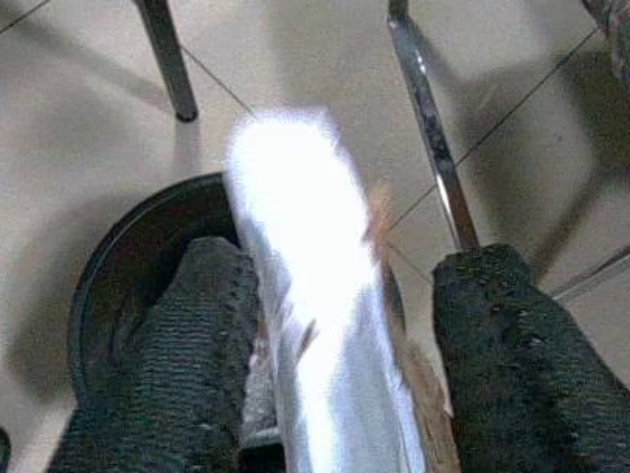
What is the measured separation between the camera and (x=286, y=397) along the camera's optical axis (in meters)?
0.11

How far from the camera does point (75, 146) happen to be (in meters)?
0.72

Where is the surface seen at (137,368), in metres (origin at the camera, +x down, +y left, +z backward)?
(0.014, 0.019, -0.068)

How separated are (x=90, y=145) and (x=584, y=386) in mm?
724

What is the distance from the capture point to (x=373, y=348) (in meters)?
0.11

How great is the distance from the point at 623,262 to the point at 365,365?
0.42 meters

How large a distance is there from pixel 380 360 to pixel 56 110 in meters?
0.72

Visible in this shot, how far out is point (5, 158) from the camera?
27.99 inches

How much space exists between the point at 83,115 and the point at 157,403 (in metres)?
0.73

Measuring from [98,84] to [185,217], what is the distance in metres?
0.32

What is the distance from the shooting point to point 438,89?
78.1cm

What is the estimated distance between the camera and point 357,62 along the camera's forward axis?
0.77 metres

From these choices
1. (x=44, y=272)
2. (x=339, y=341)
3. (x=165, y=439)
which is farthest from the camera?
(x=44, y=272)

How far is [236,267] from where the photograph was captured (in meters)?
0.09

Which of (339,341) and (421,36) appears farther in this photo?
(421,36)

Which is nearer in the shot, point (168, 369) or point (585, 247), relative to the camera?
point (168, 369)

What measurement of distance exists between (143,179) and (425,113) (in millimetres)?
338

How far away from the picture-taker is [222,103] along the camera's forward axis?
29.43 inches

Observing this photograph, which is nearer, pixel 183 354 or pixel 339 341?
pixel 183 354

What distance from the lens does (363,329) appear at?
0.11m

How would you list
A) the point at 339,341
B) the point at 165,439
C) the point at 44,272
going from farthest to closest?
the point at 44,272 → the point at 339,341 → the point at 165,439

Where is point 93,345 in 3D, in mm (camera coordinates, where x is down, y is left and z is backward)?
(80, 163, -467)

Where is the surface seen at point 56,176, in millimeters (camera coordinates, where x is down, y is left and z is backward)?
(-68, 291, -708)
